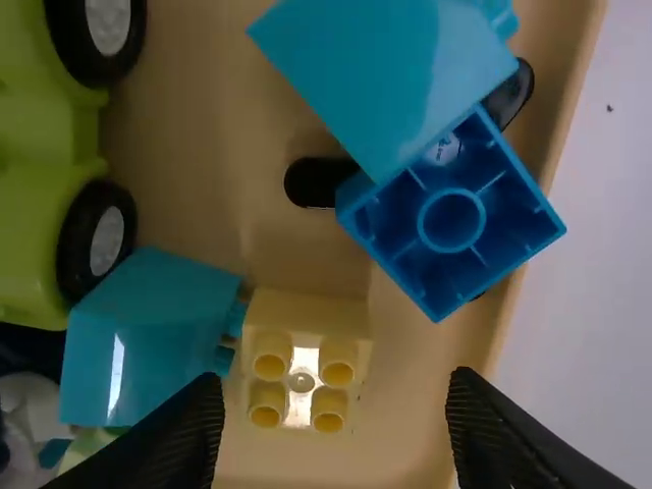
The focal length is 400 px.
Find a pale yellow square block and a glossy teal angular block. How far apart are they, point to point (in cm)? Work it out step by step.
Pale yellow square block: at (307, 356), depth ≈ 9.7 cm
Glossy teal angular block: at (147, 336), depth ≈ 8.7 cm
Offset in the image plane ≈ 3.5 cm
Depth offset = 9.7 - 8.7 = 1.0 cm
Total distance = √(offset in the image plane² + depth offset²) = √(3.5² + 1.0²) = 3.6 cm
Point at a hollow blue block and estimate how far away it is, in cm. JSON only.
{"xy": [453, 219], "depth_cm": 8.1}
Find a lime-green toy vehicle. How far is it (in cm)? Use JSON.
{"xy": [45, 173], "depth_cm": 8.0}
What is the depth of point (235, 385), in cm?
12.8
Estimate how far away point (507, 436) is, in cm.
6.4
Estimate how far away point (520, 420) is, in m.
0.067
